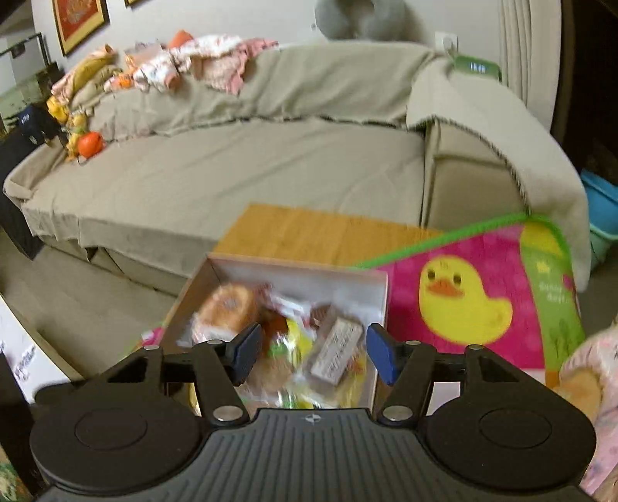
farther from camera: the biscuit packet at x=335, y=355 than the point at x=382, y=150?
no
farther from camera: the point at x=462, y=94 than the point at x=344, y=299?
yes
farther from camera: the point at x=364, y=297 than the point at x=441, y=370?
yes
